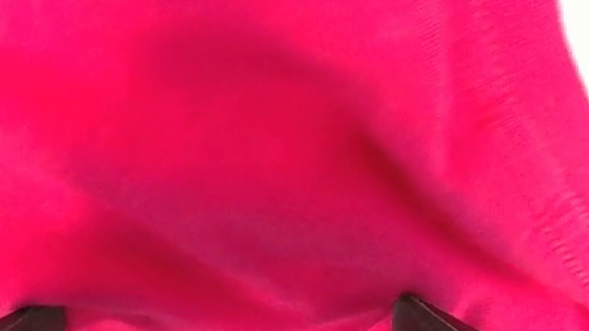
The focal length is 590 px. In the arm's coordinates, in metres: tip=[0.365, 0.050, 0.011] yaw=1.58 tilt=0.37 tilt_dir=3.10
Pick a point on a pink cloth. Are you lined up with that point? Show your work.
Pink cloth: at (218, 112)
Going straight down, the gripper lands at: (227, 310)
Error right in the picture ≈ -0.002 m
Error up in the picture ≈ 0.052 m
Picture right, in the arm's axes = (cos(yaw), sin(yaw)) = (cos(1.58), sin(1.58)) = (-0.009, 1.000)
Picture up, in the arm's axes = (-sin(yaw), cos(yaw)) = (-1.000, -0.009)
Move = error right × picture right + error up × picture up = -0.002 × (-0.009, 1.000) + 0.052 × (-1.000, -0.009) = (-0.052, -0.002) m
New position = tip + move = (0.365, 0.050) + (-0.052, -0.002) = (0.313, 0.048) m
Distance to move = √((-0.052)² + (-0.002)²) = 0.052 m
Lined up (within 0.02 m)? 0.052 ≥ 0.02, so no
